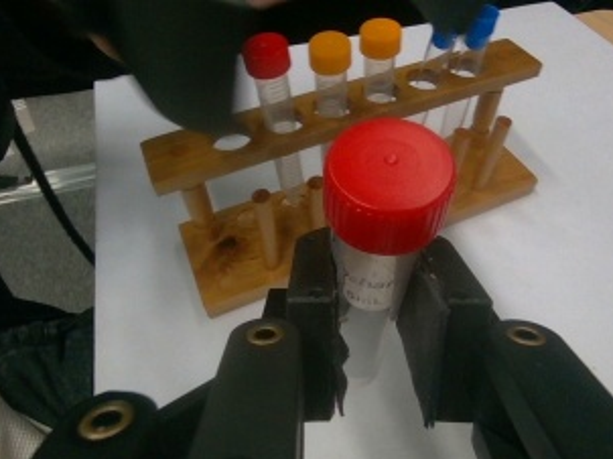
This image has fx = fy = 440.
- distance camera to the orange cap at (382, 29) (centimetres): 21.6
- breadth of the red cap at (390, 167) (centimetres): 1.9
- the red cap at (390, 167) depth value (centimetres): 6.6
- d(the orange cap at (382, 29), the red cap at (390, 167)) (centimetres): 17.8
